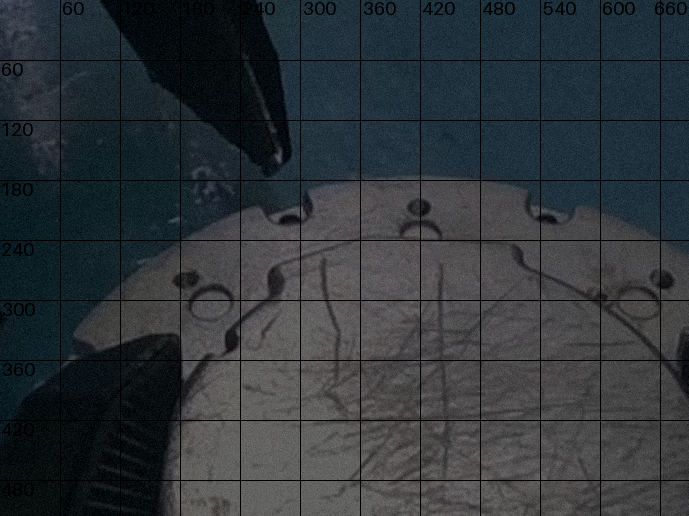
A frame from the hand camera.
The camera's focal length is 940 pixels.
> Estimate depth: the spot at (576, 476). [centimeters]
Depth: 8.9 cm.
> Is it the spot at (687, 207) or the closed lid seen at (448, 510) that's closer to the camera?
The closed lid seen at (448, 510) is the nearer one.
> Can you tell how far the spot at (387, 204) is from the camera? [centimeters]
About 12.2 cm.
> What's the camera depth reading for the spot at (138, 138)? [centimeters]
18.6 cm from the camera.
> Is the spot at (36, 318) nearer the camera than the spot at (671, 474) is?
No.
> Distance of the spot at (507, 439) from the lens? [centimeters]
9.2 cm, roughly.
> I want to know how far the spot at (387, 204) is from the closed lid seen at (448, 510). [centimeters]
roughly 4.7 cm
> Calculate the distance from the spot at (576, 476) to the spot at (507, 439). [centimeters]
Around 0.7 cm.
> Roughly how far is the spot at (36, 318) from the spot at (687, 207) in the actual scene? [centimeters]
Around 13.0 cm, point to point.
